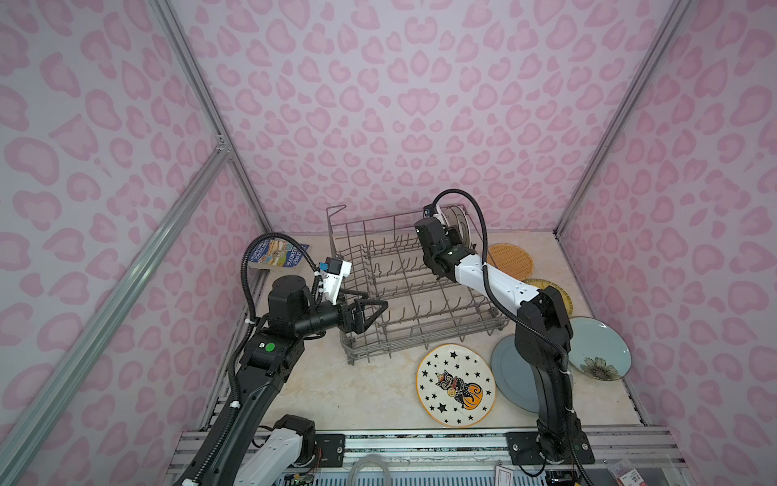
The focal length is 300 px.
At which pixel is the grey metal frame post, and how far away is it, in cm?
(224, 140), 92.0 cm
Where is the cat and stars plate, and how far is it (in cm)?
(456, 387), 83.7 cm
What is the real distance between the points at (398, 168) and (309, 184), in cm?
32.4
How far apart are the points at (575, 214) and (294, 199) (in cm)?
107.0
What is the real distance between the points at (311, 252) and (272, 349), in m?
0.705
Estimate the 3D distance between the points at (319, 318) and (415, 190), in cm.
68.2
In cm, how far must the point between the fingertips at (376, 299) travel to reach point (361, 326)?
10.1
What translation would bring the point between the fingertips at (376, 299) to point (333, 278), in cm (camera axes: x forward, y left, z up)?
-6.5, 8.2, 5.1
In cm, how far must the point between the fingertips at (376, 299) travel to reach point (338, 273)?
11.7
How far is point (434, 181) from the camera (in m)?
1.087
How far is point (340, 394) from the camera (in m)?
0.839
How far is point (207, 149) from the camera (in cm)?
88.5
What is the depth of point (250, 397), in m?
0.455
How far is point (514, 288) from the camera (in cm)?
58.0
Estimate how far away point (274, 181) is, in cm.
107.3
